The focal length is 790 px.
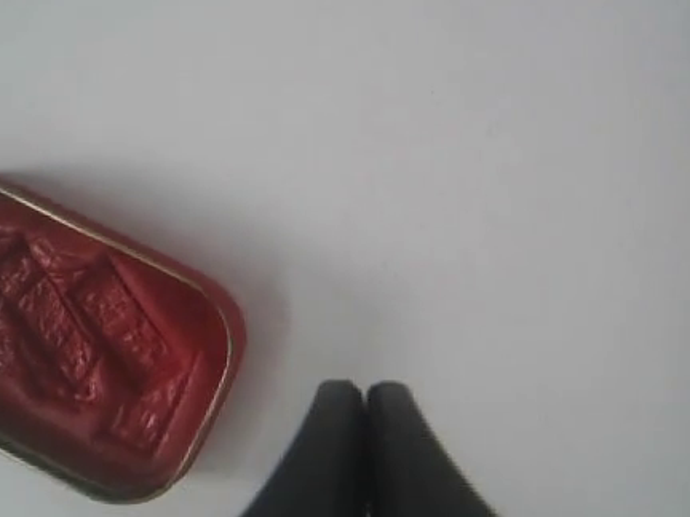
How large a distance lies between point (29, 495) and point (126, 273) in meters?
0.092

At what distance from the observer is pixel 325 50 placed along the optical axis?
0.276m

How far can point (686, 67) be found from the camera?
264 mm

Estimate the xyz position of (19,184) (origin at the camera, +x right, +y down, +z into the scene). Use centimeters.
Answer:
(-11.7, -2.7, 28.7)

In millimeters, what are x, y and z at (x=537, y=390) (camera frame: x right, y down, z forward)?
(66, 45, 269)

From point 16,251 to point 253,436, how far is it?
0.103 metres

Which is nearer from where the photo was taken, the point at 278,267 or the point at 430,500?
the point at 430,500

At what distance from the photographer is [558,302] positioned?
0.268 metres

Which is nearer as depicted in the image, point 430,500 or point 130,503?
point 430,500

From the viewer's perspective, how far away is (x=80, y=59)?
0.286 metres

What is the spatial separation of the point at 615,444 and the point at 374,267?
10.1cm

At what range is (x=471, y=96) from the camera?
271 mm

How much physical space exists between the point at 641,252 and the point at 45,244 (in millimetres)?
202

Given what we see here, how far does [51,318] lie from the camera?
0.272 meters

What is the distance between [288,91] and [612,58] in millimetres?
111

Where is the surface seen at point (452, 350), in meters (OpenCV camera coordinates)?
(0.037, 0.032, 0.272)

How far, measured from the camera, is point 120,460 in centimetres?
27.1

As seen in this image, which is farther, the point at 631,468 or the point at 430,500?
the point at 631,468

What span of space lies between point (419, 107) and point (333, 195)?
1.68 inches

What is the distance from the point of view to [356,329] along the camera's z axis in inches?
10.84

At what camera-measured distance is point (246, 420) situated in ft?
0.917
